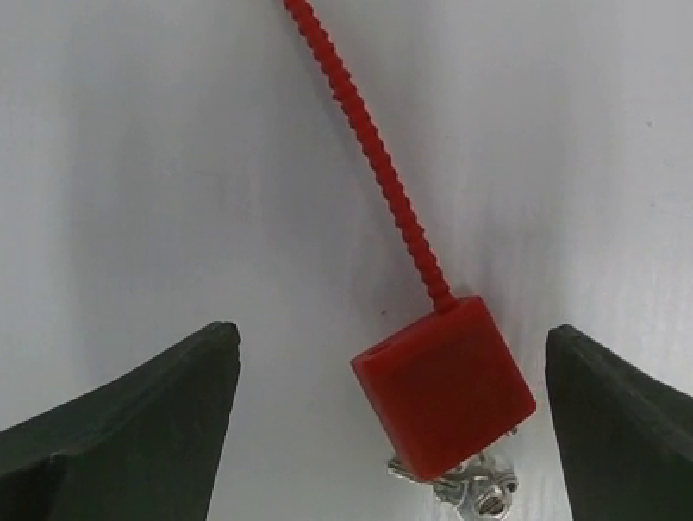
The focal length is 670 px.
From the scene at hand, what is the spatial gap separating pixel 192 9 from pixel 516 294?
0.350 ft

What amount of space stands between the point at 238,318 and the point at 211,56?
0.065 m

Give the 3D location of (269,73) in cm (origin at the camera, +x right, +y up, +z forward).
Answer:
(-1.9, 4.6, 16.7)

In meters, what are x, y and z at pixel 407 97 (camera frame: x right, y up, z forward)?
(0.015, 0.040, 0.165)

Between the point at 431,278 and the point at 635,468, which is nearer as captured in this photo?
the point at 635,468

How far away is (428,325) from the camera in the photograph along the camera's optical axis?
0.150 m

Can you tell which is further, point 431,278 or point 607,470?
point 431,278

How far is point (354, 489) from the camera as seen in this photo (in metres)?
0.172

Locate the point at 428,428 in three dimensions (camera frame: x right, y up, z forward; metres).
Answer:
(0.018, -0.037, 0.146)

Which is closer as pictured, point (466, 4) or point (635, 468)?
point (635, 468)

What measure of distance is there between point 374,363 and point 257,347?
3.7 centimetres

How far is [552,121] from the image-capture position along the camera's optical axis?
16.2 centimetres

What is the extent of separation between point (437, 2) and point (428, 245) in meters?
0.060

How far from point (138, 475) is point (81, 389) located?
0.092m

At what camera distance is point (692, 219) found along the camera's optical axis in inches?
6.29

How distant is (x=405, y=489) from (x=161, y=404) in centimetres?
8.8

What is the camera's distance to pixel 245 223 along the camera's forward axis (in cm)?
17.0

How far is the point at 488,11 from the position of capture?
0.161 metres

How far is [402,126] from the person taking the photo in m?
0.165

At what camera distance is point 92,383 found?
0.176m

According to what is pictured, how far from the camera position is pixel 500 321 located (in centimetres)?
16.6
